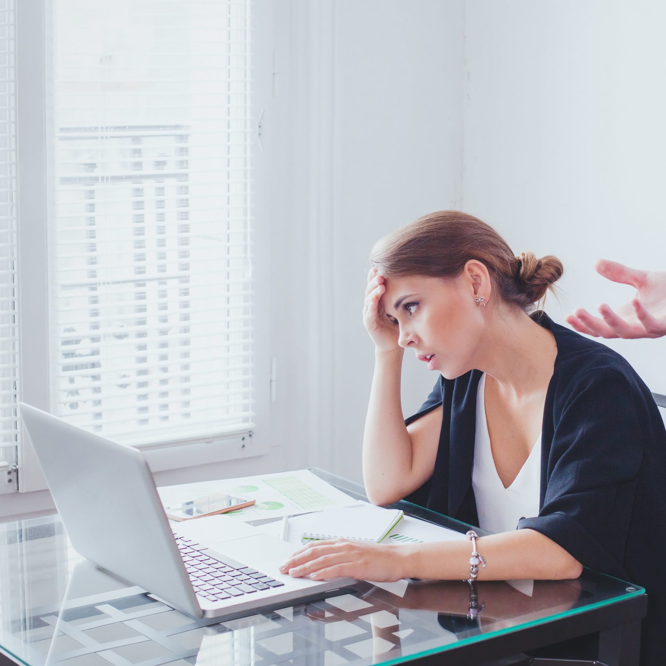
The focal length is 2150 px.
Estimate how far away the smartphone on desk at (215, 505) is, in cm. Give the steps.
Edges: (166, 514), (252, 497)
True size ≈ 12.0 cm
Apparent size = √((252 − 166)² + (514 − 497)²) = 88 px
Distance from the camera = focal length × true size ÷ apparent size = 2150 × 12.0 ÷ 88 = 293.2 cm
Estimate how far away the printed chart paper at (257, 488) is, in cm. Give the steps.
Edges: (165, 507), (335, 487)
True size ≈ 24.1 cm
Apparent size = √((335 − 165)² + (507 − 487)²) = 171 px
Distance from the camera = focal length × true size ÷ apparent size = 2150 × 24.1 ÷ 171 = 303.0 cm
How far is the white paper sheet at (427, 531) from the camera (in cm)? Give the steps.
Edges: (381, 542), (464, 536)
True size ≈ 11.2 cm
Apparent size = √((464 − 381)² + (542 − 536)²) = 83 px
Distance from the camera = focal length × true size ÷ apparent size = 2150 × 11.2 ÷ 83 = 290.1 cm
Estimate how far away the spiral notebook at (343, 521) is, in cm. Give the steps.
Edges: (286, 521), (399, 520)
True size ≈ 15.1 cm
Apparent size = √((399 − 286)² + (521 − 520)²) = 113 px
Distance from the camera = focal length × true size ÷ apparent size = 2150 × 15.1 ÷ 113 = 287.3 cm
